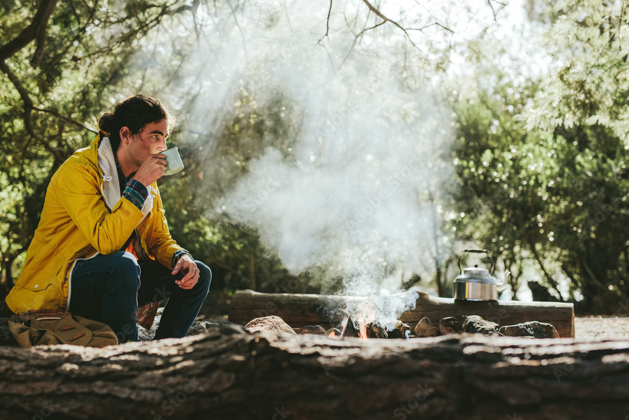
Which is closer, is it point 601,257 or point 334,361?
point 334,361

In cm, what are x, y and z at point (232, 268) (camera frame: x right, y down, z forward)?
(-153, 110, 884)

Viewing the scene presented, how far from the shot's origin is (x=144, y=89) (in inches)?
259

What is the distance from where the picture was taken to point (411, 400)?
1.30m

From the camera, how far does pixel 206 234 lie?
8.43 metres

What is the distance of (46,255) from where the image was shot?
2334 millimetres

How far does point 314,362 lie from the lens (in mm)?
1403

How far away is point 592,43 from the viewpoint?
502 centimetres

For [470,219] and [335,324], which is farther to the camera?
[470,219]

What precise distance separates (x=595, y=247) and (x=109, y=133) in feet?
27.9

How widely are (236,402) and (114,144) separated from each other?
5.92 feet

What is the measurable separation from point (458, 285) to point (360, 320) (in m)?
1.12

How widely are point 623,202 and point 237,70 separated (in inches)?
260

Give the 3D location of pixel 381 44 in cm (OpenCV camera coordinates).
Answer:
(83, -208, 600)

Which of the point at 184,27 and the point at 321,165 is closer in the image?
the point at 184,27

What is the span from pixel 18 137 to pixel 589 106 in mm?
7154

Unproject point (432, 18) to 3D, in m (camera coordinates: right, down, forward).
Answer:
(1.09, -1.76, 4.40)

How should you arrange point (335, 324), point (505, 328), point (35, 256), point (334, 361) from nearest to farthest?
point (334, 361) → point (35, 256) → point (505, 328) → point (335, 324)

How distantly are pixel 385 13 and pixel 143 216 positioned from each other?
3.26m

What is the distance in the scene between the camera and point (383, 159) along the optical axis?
9625 millimetres

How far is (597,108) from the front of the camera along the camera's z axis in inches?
202

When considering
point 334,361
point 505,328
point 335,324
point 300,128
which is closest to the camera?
point 334,361

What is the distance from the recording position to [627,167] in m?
7.94
